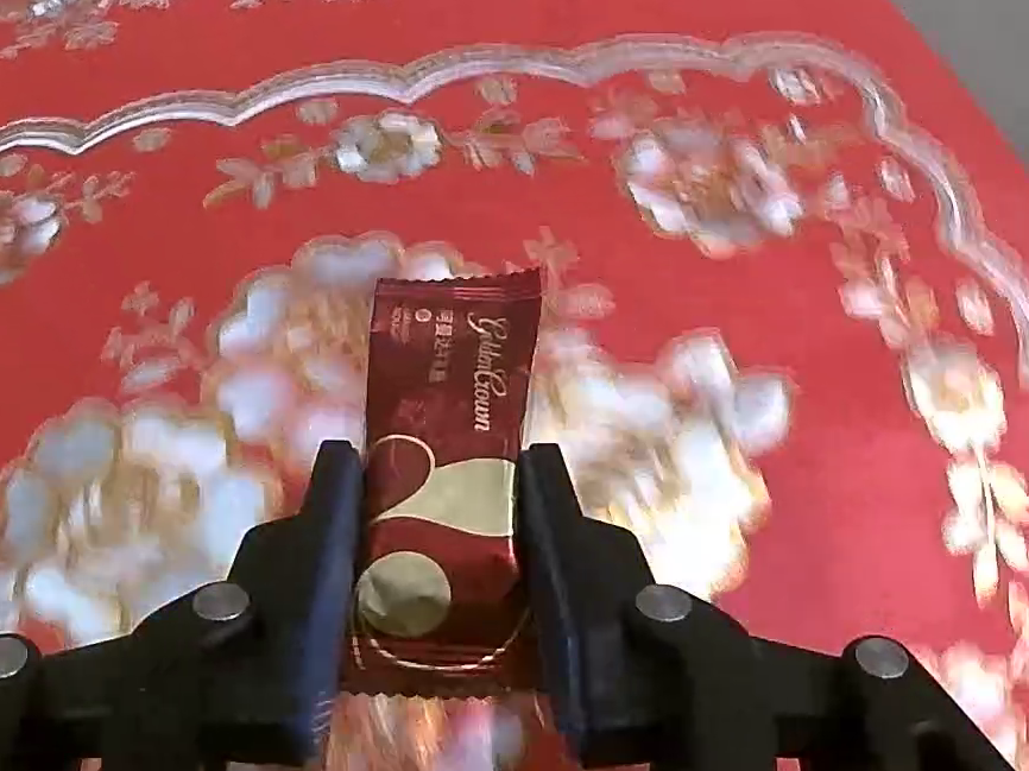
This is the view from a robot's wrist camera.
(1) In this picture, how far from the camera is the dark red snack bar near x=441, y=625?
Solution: About 99 millimetres.
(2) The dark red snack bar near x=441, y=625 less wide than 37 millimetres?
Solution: yep
